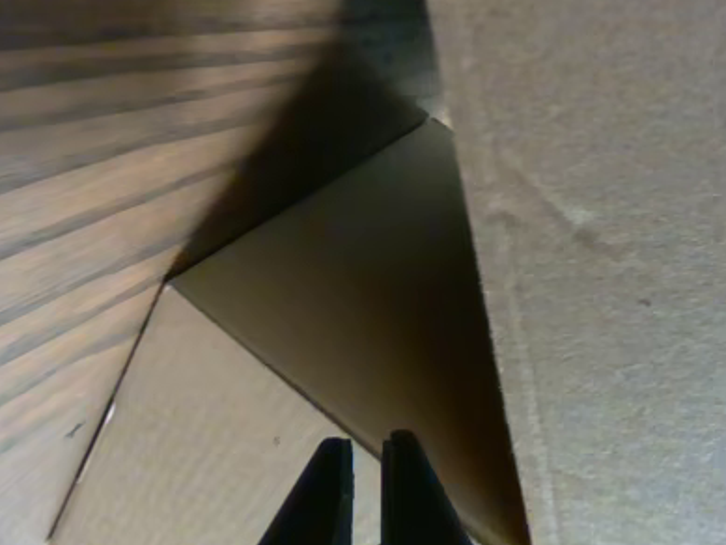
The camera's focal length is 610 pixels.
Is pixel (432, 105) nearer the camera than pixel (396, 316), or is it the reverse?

Pixel (396, 316).

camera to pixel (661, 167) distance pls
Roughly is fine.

8 cm.

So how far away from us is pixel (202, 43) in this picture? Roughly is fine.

8 cm.

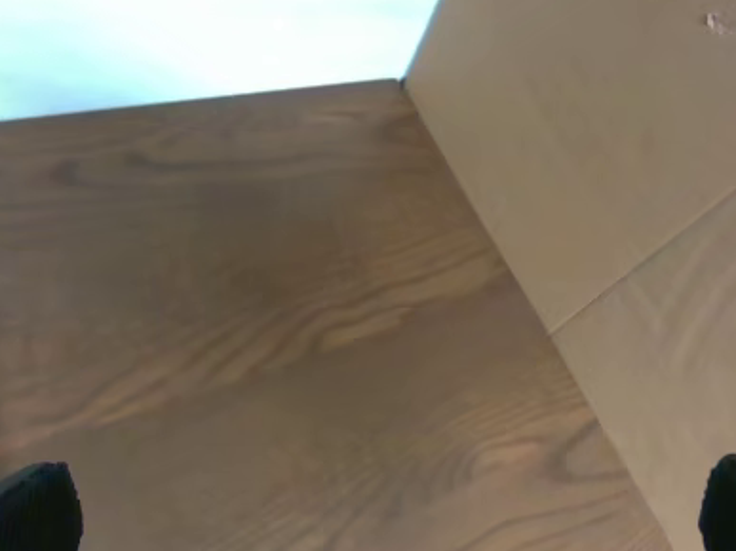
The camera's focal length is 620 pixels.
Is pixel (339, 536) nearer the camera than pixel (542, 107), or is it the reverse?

Pixel (339, 536).

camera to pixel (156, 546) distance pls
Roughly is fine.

51 cm.

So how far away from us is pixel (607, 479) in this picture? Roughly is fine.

67 cm.

